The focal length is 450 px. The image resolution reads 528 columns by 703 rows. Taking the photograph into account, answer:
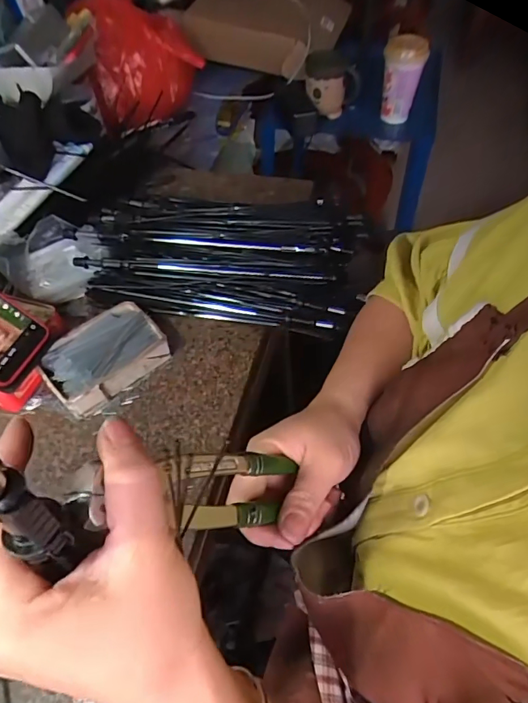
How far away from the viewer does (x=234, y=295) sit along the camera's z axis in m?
0.557

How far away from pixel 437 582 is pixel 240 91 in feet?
3.886

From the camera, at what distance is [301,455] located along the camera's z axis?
27.4 cm

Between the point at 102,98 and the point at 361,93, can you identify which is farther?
the point at 361,93

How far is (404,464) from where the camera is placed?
0.269 meters

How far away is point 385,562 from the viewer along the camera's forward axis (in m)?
0.251

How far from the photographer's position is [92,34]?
0.816 meters

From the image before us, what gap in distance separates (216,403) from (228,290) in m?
0.147

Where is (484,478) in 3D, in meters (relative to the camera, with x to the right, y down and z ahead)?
(0.107, 0.062, 0.220)

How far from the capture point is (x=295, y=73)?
39.56 inches

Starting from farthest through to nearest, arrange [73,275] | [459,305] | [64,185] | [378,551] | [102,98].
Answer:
[102,98] → [64,185] → [73,275] → [459,305] → [378,551]

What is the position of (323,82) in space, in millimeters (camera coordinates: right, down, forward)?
(120, -543, 914)

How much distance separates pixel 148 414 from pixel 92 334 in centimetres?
11.5

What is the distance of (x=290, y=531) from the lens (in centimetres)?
24.7

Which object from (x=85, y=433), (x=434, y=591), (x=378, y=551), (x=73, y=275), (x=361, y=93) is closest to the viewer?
(x=434, y=591)

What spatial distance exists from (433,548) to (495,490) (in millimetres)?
49

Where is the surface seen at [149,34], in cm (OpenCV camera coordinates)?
(-21.0, -58.1, 83.0)

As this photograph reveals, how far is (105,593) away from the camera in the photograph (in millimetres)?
157

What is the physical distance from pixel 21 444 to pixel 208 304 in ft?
1.270

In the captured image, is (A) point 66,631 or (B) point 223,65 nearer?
(A) point 66,631

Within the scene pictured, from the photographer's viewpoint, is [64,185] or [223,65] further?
[223,65]

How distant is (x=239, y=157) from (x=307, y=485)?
0.984 metres

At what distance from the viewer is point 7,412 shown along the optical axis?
1.650 feet
